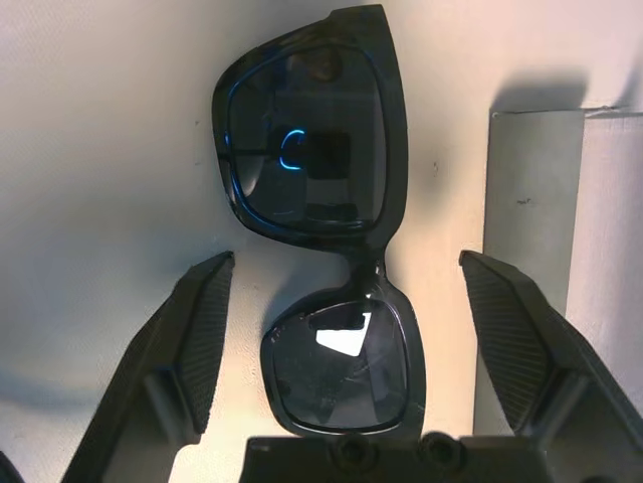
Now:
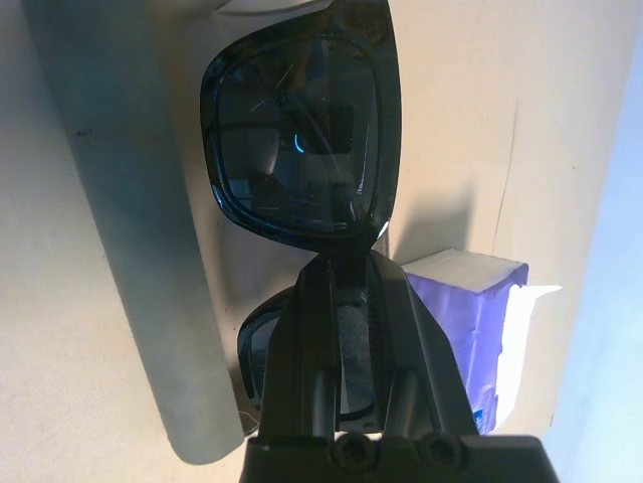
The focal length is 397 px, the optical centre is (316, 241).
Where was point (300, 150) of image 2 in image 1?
moved
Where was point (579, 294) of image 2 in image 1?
out of view
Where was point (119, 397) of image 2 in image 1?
[453, 410]
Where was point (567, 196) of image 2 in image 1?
out of view
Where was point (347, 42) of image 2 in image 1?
moved
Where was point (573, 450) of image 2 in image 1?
out of view
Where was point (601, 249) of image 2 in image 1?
out of view
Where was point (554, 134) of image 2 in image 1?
out of view
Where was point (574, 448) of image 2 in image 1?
out of view
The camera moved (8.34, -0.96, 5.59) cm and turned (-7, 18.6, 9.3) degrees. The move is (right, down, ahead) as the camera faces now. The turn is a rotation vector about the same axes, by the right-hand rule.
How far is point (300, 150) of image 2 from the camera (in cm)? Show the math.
Match in image 1: it moved, so can't triangulate
Depth by eye ≈ 11.6 cm
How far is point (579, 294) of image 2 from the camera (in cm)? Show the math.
Match in image 1: out of view, so can't triangulate
Depth by eye ≈ 59.3 cm
